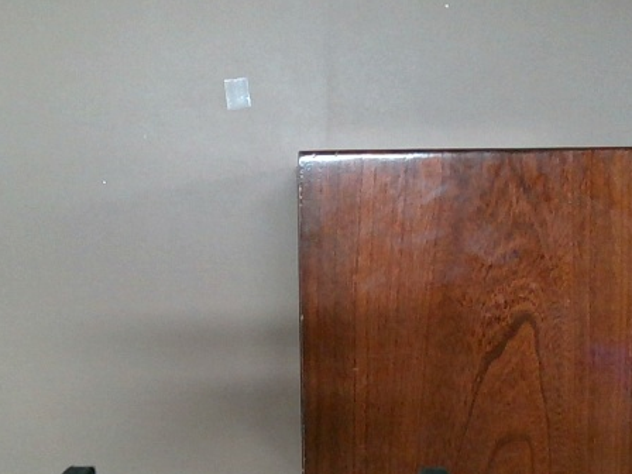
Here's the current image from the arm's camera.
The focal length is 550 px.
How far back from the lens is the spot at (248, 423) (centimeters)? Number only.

58.9

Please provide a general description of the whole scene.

A glossy reddish-brown wooden surface with visible grain occupies the lower right of the view, with one of its corners showing. Around it is a plain grey surface bearing a small pale, translucent rectangular piece and a few tiny white specks. Two small dark tips are just visible at the bottom edge of the photo.

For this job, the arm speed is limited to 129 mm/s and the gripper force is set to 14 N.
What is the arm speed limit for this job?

The arm speed limit for this job is 129 mm/s.

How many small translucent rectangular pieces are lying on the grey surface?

Just one

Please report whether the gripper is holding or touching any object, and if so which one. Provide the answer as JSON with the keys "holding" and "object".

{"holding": false, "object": null}

